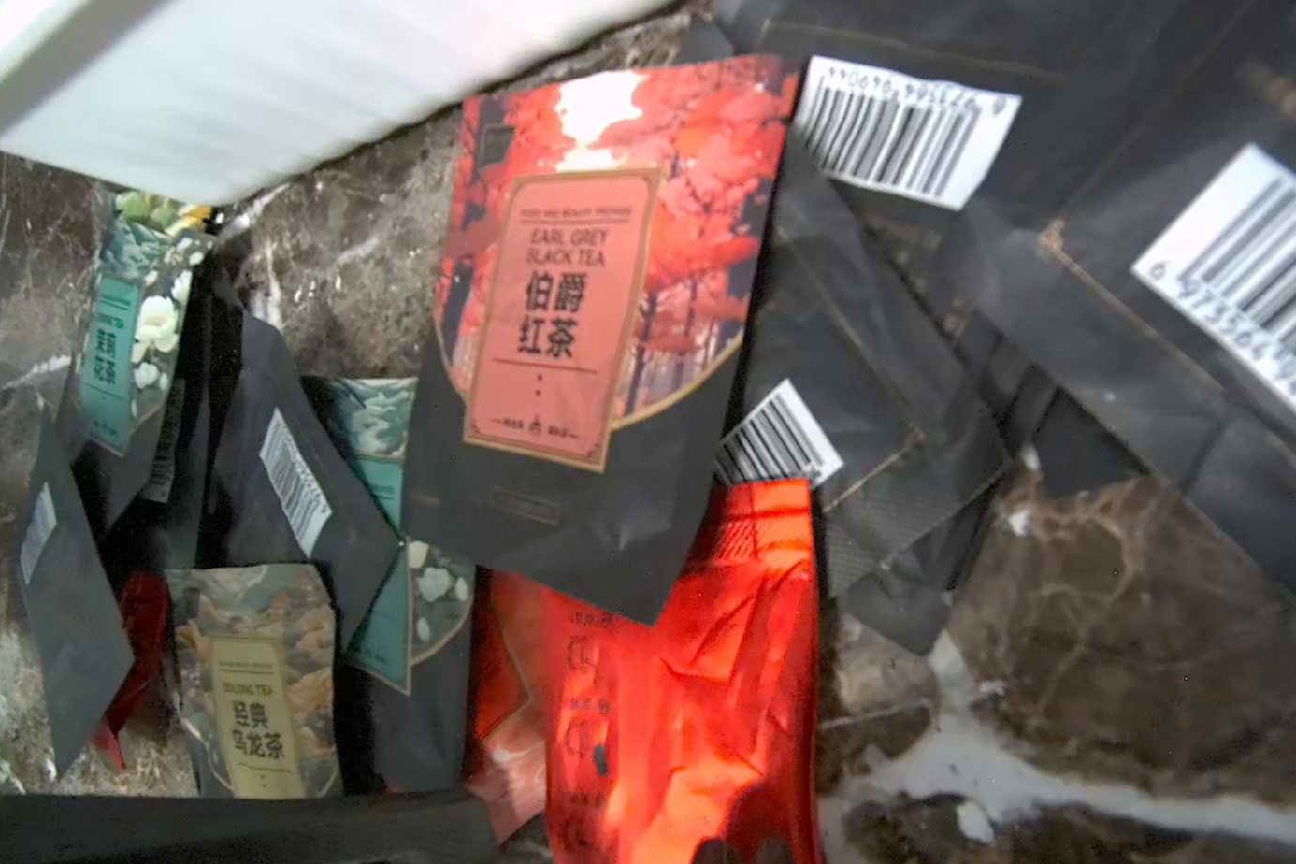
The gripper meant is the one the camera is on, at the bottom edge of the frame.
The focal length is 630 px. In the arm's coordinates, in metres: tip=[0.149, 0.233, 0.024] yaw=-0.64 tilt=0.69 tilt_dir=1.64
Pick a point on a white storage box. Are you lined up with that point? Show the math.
White storage box: pixel (171, 58)
Spot straight below the gripper: (778, 817)
Gap right in the image ≈ -0.098 m
Gap up in the image ≈ 0.125 m
Image right, in the arm's axes = (cos(yaw), sin(yaw)) = (cos(-0.64), sin(-0.64)) = (0.802, -0.597)
Image up, in the arm's axes = (-sin(yaw), cos(yaw)) = (0.597, 0.802)
Move = gap right * image right + gap up * image up = -0.098 * (0.802, -0.597) + 0.125 * (0.597, 0.802) = (-0.004, 0.159) m
New position = tip + move = (0.149, 0.233) + (-0.004, 0.159) = (0.145, 0.392) m
Length of the move = sqrt((-0.004)^2 + 0.159^2) = 0.159 m
Lined up (within 0.02 m)? 0.159 >= 0.02, so no
